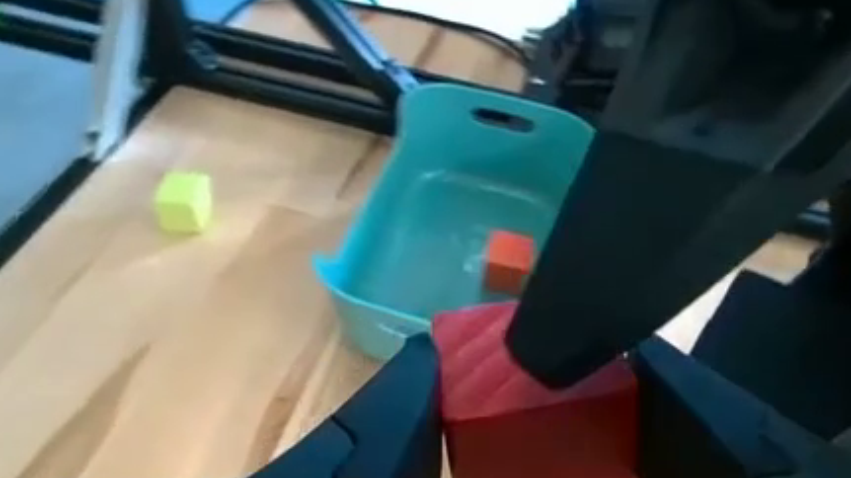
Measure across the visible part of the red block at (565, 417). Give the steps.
True span ≈ 2.7 cm
Endpoints: (447, 436), (634, 407)
Span in pixels = √((634 − 447)² + (436 − 407)²) = 189 px
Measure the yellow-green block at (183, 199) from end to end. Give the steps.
True span ≈ 4.4 cm
Endpoints: (183, 172), (183, 234)
Span in pixels = 234 − 172 = 62 px
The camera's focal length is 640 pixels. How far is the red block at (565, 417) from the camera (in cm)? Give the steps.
Distance from the camera = focal length × true span / span in pixels = 640 × 2.7 / 189 = 9.1 cm
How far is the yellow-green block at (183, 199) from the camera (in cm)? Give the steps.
Distance from the camera = focal length × true span / span in pixels = 640 × 4.4 / 62 = 45.4 cm
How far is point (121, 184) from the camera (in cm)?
48.4
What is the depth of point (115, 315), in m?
0.412
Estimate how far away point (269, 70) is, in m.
0.581
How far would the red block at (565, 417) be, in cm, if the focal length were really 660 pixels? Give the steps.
Distance from the camera = focal length × true span / span in pixels = 660 × 2.7 / 189 = 9.4 cm
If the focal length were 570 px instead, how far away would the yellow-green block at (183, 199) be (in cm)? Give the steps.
Distance from the camera = focal length × true span / span in pixels = 570 × 4.4 / 62 = 40.5 cm
